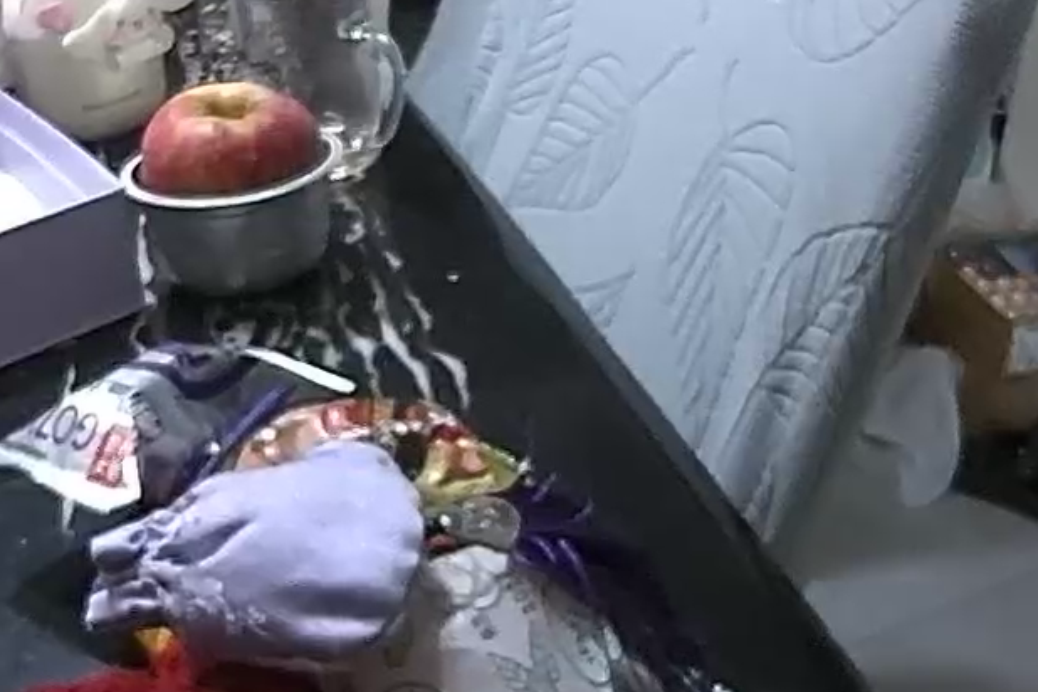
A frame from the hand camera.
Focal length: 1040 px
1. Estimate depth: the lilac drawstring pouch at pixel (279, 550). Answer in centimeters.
21.4 cm.
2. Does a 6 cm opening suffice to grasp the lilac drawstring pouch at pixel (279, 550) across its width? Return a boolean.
True
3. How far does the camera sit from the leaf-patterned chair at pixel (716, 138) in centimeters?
51.6 cm.
